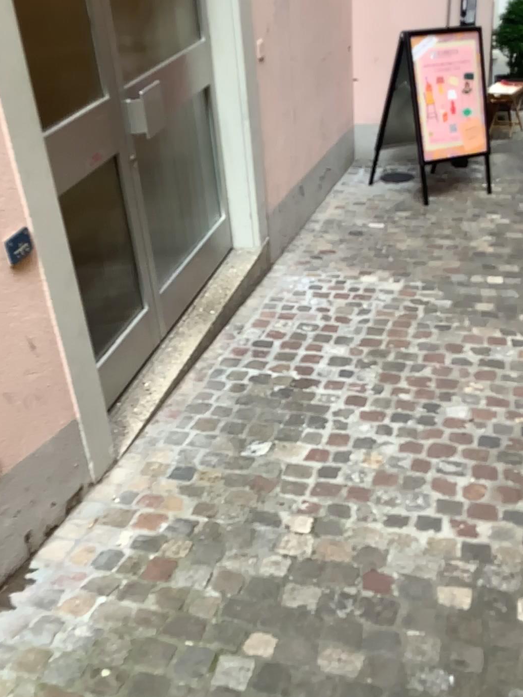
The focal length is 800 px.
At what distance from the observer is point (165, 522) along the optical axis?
254 centimetres

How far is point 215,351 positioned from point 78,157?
125cm

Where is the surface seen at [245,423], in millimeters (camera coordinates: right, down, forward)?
(-61, 290, 3095)

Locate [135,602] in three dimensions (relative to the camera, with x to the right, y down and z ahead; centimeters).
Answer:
(-34, 69, 218)

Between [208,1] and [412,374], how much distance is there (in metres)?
2.00

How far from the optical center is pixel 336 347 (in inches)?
144

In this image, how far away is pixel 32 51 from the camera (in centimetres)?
222

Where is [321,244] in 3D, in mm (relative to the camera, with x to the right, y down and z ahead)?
(366, -627, 4879)

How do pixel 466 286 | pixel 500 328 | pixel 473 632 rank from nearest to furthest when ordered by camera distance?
pixel 473 632
pixel 500 328
pixel 466 286

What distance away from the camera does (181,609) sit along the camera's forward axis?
215 centimetres

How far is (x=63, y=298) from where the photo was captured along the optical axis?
243cm

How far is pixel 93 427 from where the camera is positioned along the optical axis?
8.82 feet

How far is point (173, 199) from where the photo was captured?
3.72m

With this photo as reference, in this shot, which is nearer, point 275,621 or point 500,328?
point 275,621

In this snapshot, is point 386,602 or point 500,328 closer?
point 386,602

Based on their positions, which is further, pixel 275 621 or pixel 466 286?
pixel 466 286

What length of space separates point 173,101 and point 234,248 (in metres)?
1.02

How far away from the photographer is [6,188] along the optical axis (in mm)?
2132

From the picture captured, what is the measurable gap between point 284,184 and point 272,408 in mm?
2082

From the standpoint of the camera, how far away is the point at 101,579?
7.48 feet

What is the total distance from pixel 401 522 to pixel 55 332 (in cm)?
121

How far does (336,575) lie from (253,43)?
285 centimetres

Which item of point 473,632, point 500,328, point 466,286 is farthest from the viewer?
point 466,286
